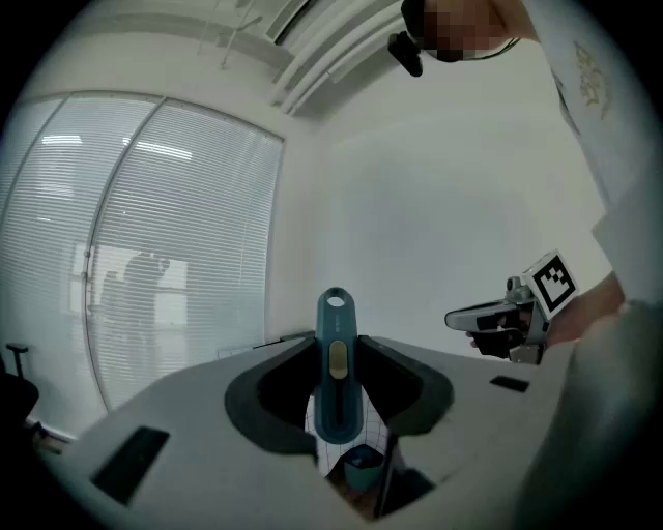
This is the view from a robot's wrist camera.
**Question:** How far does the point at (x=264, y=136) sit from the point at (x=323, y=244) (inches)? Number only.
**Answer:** 40.0

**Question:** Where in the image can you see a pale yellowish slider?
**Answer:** (x=338, y=359)

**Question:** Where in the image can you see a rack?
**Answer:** Not in frame.

